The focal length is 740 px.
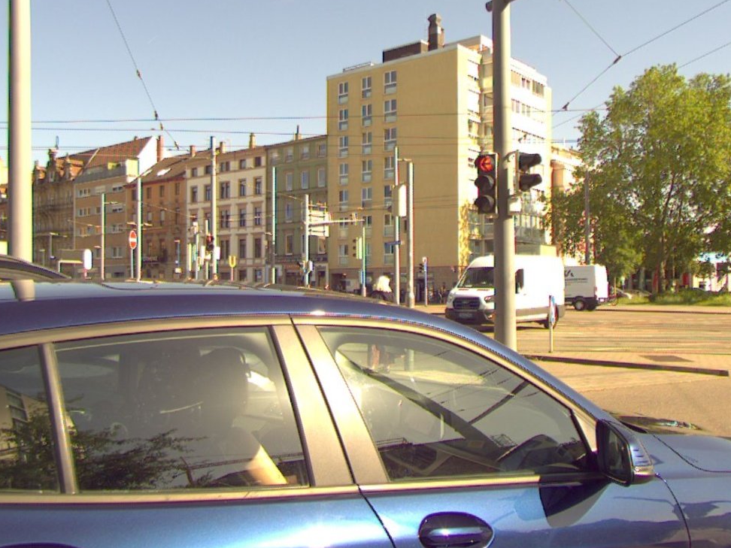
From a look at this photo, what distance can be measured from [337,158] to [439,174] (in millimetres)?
14377

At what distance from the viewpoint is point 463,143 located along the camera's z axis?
70.3m

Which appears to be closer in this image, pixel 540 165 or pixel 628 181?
pixel 628 181

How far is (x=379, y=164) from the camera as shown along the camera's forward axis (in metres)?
73.9

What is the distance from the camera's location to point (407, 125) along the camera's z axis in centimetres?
7187

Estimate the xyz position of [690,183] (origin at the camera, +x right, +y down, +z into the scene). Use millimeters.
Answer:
(29840, -8029, 71552)

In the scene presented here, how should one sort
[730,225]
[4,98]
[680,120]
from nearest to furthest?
[4,98] → [680,120] → [730,225]

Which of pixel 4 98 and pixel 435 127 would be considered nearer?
pixel 4 98

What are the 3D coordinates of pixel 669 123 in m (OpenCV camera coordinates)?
(23.76, -11.33, 60.60)

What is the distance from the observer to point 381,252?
73846mm

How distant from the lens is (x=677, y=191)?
6854 centimetres

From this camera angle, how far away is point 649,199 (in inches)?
2732

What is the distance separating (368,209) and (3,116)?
2633 inches

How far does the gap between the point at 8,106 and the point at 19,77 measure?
0.35 metres

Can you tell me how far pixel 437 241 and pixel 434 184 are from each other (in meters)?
5.16

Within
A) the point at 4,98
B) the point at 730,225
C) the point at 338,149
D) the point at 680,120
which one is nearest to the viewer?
the point at 4,98

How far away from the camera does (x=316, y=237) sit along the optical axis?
79552 mm

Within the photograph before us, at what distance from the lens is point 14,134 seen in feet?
26.7

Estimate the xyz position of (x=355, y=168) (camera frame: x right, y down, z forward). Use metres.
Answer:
(-1.14, -10.28, 75.56)

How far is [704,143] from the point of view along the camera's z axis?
5958cm

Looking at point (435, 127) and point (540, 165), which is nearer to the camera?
point (435, 127)

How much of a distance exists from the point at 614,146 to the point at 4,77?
69.5 metres

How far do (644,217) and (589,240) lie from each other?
5161 millimetres
